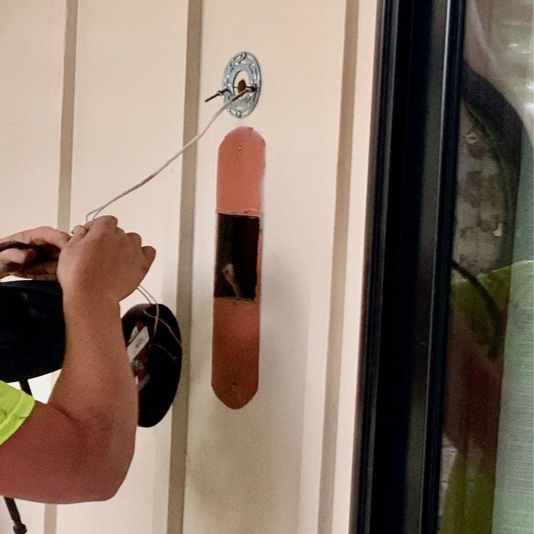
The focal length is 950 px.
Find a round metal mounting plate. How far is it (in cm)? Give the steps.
Position in the image: (237, 75)
Endpoints: (241, 118), (243, 51)
Size in the image = sqrt((243 - 241)^2 + (118 - 51)^2) = 67 px
Physical size ≈ 10.6 cm
Distance from the camera = focal length * physical size / size in the image = 950 * 10.6 / 67 = 150.3 cm
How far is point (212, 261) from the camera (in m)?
1.583
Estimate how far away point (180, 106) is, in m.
1.621
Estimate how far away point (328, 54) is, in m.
1.353
